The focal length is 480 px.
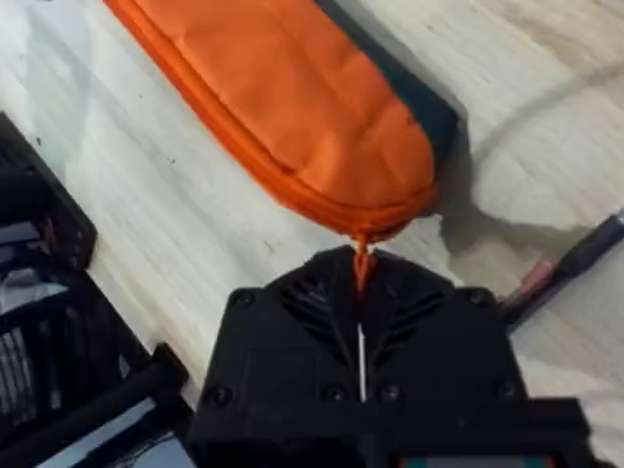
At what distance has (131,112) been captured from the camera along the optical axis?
412 millimetres

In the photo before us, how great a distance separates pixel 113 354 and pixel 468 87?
5.757 ft

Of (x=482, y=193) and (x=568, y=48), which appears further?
(x=482, y=193)

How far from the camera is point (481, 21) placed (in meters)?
0.213

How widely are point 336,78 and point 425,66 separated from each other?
2.42 inches

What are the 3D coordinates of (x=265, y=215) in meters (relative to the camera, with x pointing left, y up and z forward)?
(0.032, 0.014, 0.345)

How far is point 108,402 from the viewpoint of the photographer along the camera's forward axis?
44.1 centimetres

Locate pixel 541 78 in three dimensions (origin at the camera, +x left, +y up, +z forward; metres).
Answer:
(-0.103, 0.070, 0.204)

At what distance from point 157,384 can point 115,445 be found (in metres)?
1.048

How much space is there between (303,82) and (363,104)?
0.027 metres

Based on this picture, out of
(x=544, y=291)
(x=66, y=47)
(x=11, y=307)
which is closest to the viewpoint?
(x=544, y=291)

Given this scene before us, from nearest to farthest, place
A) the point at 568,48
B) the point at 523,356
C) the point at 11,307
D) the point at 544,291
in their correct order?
the point at 568,48
the point at 544,291
the point at 523,356
the point at 11,307

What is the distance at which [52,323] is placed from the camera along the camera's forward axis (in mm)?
1564

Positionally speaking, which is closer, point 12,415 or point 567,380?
point 567,380

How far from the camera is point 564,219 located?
0.215 m

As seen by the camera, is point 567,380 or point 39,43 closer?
point 567,380

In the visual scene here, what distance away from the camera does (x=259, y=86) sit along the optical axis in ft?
0.643

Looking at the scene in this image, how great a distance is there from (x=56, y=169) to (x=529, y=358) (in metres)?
0.494

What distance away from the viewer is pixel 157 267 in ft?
1.499

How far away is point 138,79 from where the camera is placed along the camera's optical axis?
0.392 meters

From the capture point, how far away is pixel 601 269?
21.1cm

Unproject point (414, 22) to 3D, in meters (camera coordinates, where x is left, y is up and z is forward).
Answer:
(-0.051, 0.107, 0.234)

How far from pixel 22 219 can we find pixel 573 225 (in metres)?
0.528
